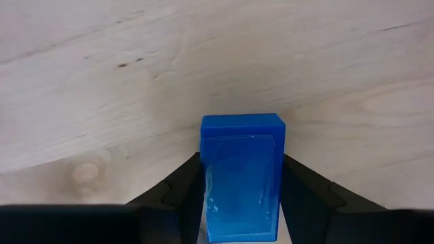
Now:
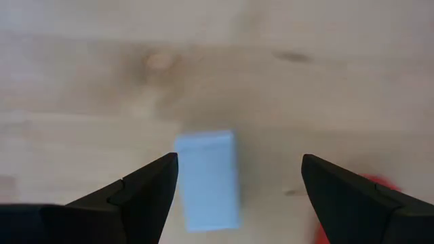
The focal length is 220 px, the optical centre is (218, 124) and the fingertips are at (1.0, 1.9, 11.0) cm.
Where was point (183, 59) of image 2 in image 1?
[107, 163]
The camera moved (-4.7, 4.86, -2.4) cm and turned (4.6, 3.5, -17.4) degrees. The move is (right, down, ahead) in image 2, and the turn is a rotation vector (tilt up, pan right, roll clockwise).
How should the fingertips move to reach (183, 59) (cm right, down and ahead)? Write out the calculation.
In image 1: (107, 163)
Lens distortion: small
With the camera's turn undone = (107, 163) rotated by (-4.6, -3.5, 17.4) degrees = (79, 144)
Shift in x = 79 - 183 = -104 px
Pixels from centre = 79 - 218 = -139 px
Depth = (focal length * move right - pixels from centre * move ahead) / shift = (220 * (-4.7) - (-139) * (-2.4)) / (-104) = (-1034 - 333.6) / (-104) = -1367.6 / (-104) = 13.1 cm
Right of the camera = (x - centre x) * depth / focal length = (183 - 218) * 13.1 / 220 = -2.1 cm
Down from the camera = (y - centre y) * depth / focal length = (59 - 124) * 13.1 / 220 = -3.9 cm
Offset = (right, down, depth) - fingertips = (-2.1, -3.9, 13.1) - (1.0, 1.9, 11.0) = (-3.1, -5.8, 2.1) cm
Between the fingers? no
